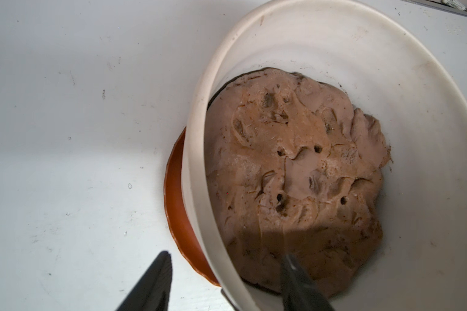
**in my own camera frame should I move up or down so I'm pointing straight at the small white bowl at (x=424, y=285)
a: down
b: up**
a

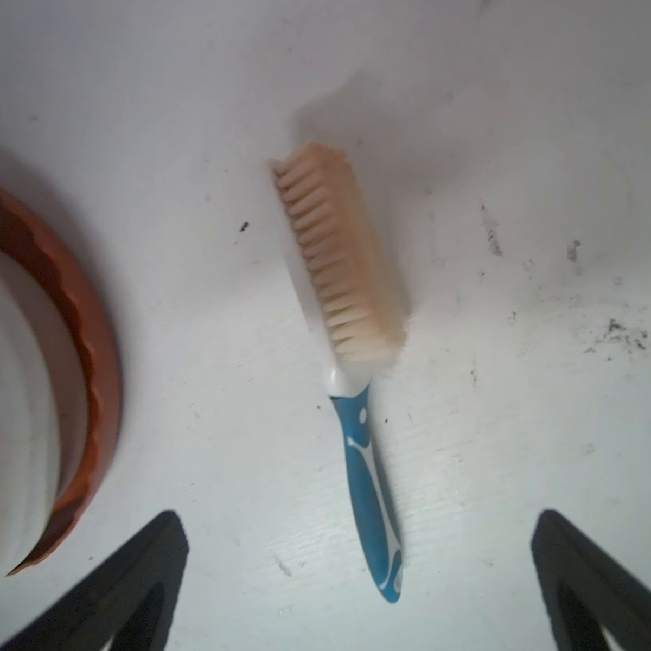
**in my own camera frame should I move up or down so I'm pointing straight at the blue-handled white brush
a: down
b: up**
b

